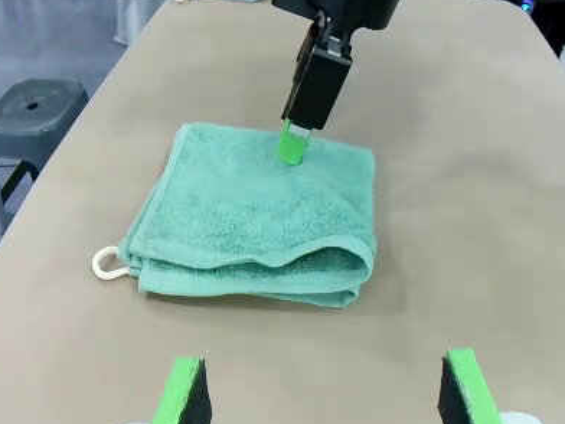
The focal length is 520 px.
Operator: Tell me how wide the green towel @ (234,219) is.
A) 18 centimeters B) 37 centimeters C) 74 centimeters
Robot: A) 18 centimeters
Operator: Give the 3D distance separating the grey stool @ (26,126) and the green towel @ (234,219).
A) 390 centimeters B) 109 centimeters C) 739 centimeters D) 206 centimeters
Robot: B) 109 centimeters
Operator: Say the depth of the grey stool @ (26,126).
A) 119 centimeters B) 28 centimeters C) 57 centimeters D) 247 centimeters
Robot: A) 119 centimeters
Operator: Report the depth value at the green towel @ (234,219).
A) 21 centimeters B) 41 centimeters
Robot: B) 41 centimeters
